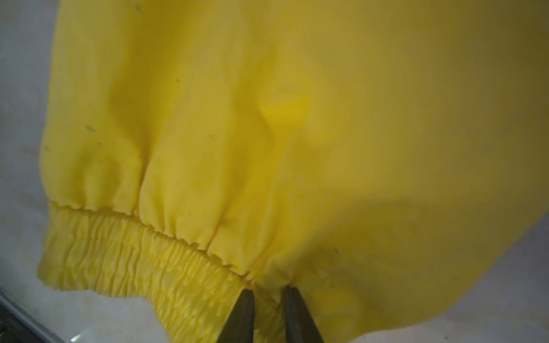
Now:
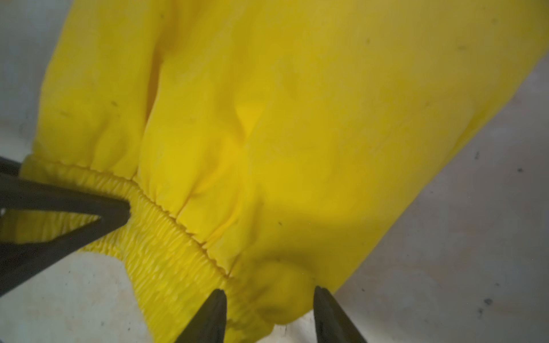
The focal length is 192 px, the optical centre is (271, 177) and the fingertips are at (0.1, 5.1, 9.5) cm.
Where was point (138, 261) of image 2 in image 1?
[169, 305]
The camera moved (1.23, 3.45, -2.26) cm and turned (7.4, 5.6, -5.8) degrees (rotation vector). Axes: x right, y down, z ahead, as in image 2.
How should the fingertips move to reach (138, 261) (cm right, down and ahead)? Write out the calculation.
Same point in image 1: (169, 305)
Lens distortion: small
With the camera's turn undone = (169, 305) rotated by (-7.4, -5.6, 5.8) degrees = (115, 341)
Disparity in y = 341 − 261 = 80 px
Pixels from centre = 341 − 177 = 164 px
Depth = (focal length × move down − pixels from centre × move ahead) ÷ disparity = (192 × 3.45 − 164 × (-2.26)) ÷ 80 = (662.4 − (-370.64)) ÷ 80 = 1033.04 ÷ 80 = 12.9 cm
Right of the camera ≈ -8.9 cm
Down from the camera ≈ 5.2 cm
Offset = (right, down, depth) − fingertips = (-8.9, 5.2, 12.9) − (0.1, 5.1, 9.5) = (-9.0, 0.1, 3.4) cm
Between the fingers? no
